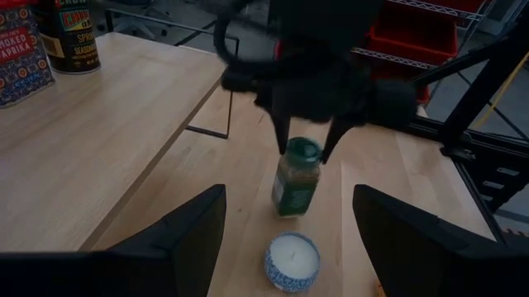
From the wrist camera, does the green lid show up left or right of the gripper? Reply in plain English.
My answer: right.
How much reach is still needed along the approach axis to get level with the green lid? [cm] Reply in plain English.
Around 19.6 centimeters forward.
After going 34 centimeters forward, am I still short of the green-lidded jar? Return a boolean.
False
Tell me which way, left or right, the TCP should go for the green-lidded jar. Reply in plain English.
Right, as far as I can tell.
